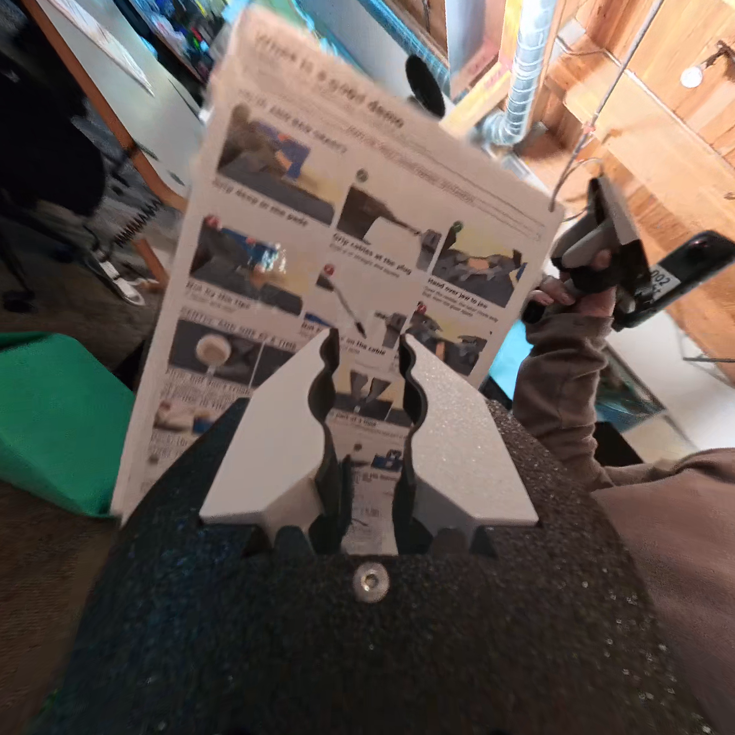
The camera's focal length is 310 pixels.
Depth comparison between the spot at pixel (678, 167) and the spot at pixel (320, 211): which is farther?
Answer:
the spot at pixel (678, 167)
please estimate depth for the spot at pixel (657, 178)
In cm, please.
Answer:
about 255 centimetres
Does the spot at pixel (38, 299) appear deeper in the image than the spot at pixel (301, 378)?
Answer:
yep
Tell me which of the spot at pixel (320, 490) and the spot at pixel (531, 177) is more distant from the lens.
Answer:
the spot at pixel (531, 177)
